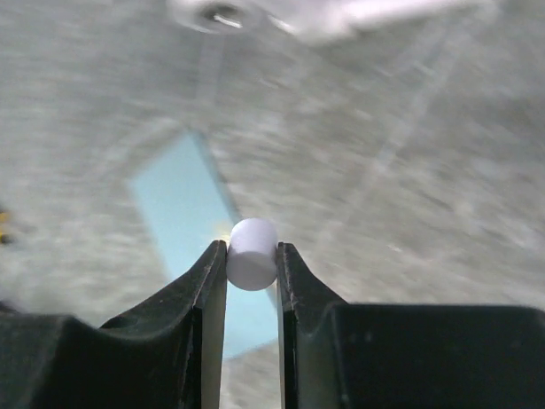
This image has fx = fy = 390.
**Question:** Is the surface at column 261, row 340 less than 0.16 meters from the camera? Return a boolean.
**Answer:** False

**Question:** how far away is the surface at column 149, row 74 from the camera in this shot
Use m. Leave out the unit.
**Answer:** 0.418

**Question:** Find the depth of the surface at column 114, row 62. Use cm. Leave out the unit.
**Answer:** 44.4

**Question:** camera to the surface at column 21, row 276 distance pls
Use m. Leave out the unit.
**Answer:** 0.567

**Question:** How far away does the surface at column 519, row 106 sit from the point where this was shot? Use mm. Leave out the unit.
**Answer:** 257

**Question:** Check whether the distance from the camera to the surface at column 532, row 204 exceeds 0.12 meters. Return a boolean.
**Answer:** True

